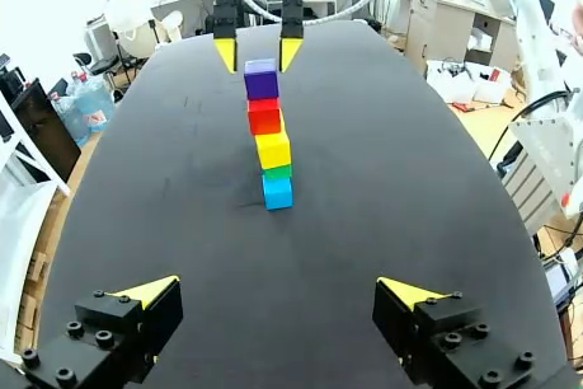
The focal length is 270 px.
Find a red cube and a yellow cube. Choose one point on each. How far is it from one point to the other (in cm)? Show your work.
Red cube: pixel (262, 111), depth ≈ 24.2 cm
Yellow cube: pixel (273, 145), depth ≈ 25.4 cm
Gap across the image ≈ 3.3 cm
Depth gap = 25.4 - 24.2 = 1.2 cm
Total distance = sqrt(gap across the image^2 + depth gap^2) = sqrt(3.3^2 + 1.2^2) = 3.5 cm
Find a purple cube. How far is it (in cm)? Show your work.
Position in the image: (259, 73)
Opposite edges: (245, 80), (276, 78)
Size in the image = sqrt((276 - 245)^2 + (80 - 78)^2) = 31 px
Physical size ≈ 2.8 cm
Distance from the camera = focal length * physical size / size in the image = 270 * 2.8 / 31 = 24.4 cm
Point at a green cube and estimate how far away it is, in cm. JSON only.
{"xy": [280, 172], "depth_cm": 28.4}
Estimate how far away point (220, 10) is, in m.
0.218
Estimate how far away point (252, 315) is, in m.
0.237
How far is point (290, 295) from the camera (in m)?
0.248
